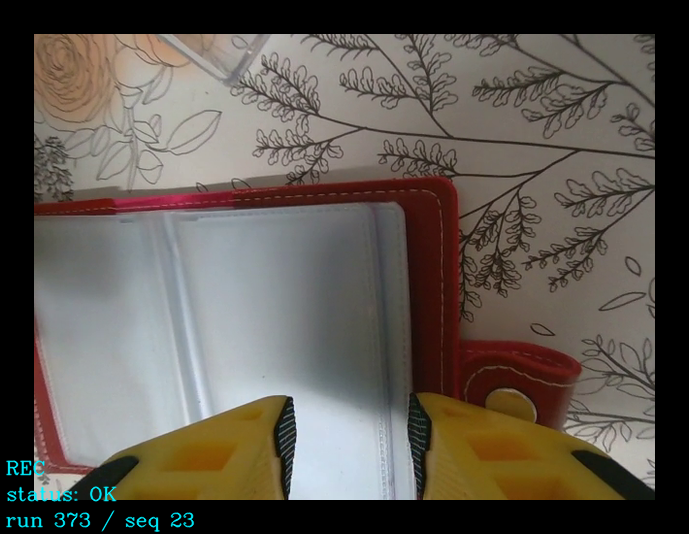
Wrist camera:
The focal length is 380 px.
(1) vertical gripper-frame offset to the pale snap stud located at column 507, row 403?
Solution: 0.5 centimetres up
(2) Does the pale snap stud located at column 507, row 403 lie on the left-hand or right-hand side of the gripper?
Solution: right
